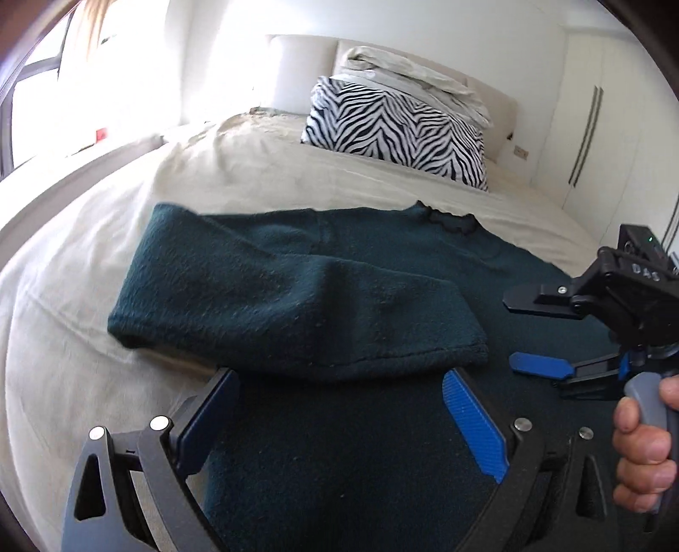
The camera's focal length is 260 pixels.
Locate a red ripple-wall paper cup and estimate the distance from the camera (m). not found
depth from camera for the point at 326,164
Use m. 0.475
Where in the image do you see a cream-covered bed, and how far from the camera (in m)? 263,183, 0.348 metres
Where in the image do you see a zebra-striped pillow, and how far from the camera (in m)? 399,132, 0.625 metres
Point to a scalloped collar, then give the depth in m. 450,219, 0.335 metres
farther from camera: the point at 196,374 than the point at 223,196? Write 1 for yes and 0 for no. 0
